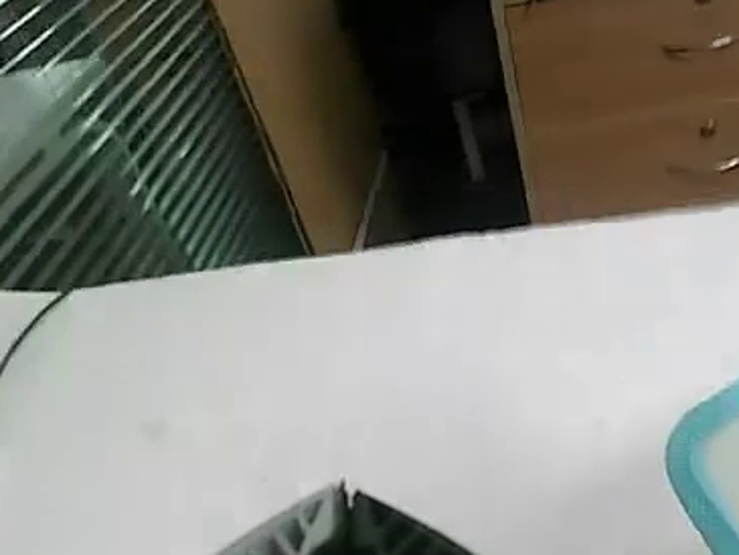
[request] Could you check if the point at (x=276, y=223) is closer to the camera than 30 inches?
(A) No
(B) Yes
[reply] (A) No
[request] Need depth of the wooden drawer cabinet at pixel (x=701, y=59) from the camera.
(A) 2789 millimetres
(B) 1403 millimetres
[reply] (B) 1403 millimetres
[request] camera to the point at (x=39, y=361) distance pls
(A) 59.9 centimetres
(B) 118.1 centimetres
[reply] (A) 59.9 centimetres
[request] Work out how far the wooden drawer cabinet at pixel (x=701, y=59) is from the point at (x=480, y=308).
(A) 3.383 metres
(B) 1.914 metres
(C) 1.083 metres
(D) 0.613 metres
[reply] (C) 1.083 metres
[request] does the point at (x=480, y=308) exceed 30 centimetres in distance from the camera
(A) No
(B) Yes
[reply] (B) Yes
